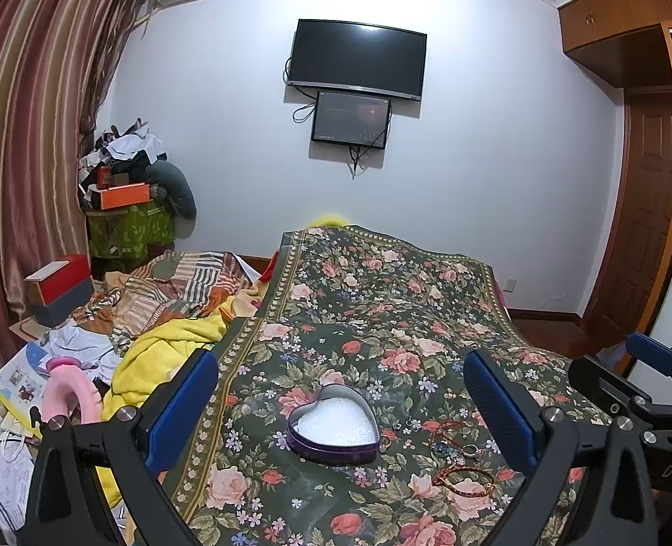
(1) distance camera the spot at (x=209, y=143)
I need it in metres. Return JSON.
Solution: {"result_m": 1.495}
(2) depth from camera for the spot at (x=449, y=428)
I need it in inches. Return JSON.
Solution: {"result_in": 12.7}
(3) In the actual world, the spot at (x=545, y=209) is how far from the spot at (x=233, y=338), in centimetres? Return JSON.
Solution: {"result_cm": 198.1}
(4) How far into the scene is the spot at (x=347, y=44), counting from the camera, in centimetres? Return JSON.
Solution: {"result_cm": 122.6}
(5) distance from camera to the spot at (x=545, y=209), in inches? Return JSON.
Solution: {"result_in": 61.1}
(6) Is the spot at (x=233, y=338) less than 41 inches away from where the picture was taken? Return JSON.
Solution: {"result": true}
